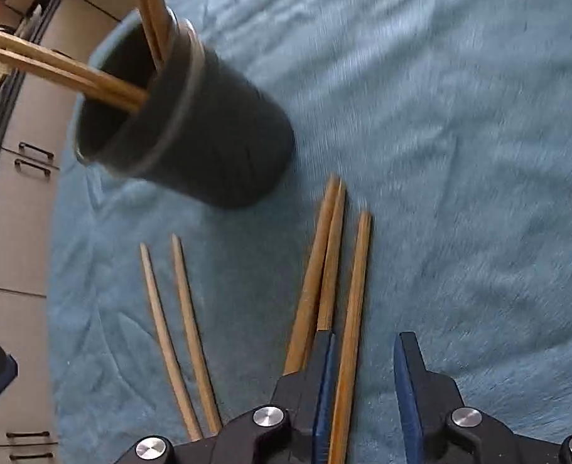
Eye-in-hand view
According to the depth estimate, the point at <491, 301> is 13.9 cm from the camera.
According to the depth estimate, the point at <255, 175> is 20.7 cm from the camera.
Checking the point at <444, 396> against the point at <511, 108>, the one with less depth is the point at <444, 396>.
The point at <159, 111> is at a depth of 14.7 cm.
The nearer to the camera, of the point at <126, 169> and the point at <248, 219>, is the point at <126, 169>.
